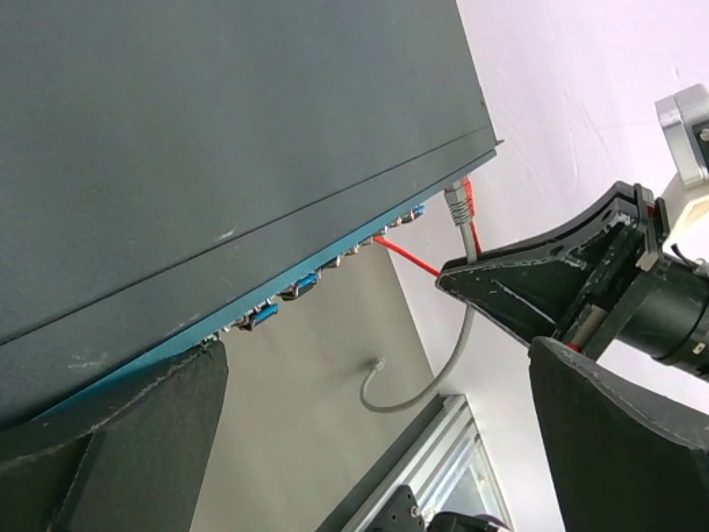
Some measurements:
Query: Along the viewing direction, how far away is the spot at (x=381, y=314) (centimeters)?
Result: 72.5 centimeters
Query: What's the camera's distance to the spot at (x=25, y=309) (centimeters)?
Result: 10.3 centimeters
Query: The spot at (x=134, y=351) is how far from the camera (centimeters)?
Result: 12.0 centimeters
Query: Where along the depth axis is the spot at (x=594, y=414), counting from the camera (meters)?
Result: 0.102 meters
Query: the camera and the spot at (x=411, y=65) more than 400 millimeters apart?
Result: Nope
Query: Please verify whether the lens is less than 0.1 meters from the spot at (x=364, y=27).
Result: Nope
